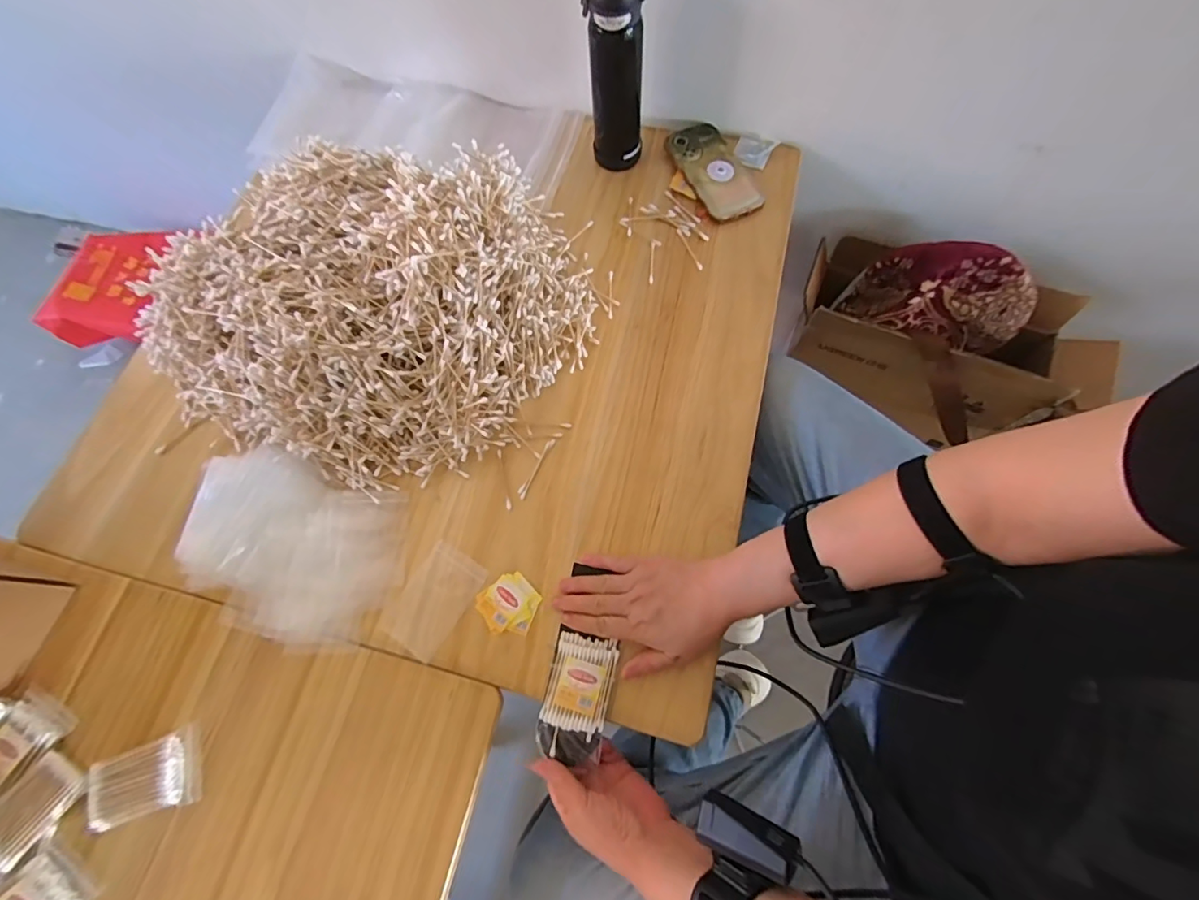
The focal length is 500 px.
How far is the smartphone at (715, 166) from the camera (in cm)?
69.6
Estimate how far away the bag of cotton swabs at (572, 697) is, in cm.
46.9
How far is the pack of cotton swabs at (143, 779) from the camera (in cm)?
46.0
